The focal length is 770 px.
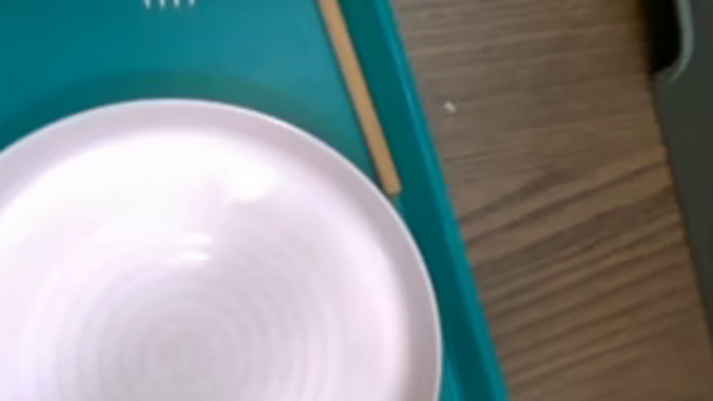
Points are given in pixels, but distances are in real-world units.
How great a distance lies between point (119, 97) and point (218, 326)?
0.091 m

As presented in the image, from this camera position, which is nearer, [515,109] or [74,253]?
[74,253]

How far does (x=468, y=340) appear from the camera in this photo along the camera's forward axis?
0.297 m

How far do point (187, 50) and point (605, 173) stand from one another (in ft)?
0.572

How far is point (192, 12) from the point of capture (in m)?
0.294

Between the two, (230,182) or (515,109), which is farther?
(515,109)

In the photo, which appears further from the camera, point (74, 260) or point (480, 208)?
point (480, 208)

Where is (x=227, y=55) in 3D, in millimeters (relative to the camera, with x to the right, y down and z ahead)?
(-47, -54, 296)

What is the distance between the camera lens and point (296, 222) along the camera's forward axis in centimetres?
29.6

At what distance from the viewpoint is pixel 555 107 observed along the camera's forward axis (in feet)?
1.035

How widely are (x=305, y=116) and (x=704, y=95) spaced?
0.155 meters

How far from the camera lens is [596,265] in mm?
317

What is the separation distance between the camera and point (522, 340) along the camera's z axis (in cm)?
31.4

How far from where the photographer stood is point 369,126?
29.8 cm

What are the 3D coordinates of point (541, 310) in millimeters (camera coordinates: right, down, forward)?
(78, 46, 314)

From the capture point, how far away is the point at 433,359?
0.286 m

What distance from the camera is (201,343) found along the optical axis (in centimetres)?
29.3

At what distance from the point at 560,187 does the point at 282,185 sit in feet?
0.378

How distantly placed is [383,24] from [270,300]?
11.2cm

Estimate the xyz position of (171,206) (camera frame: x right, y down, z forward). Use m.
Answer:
(-0.067, 0.002, 0.290)

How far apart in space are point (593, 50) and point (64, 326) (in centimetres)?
23.3
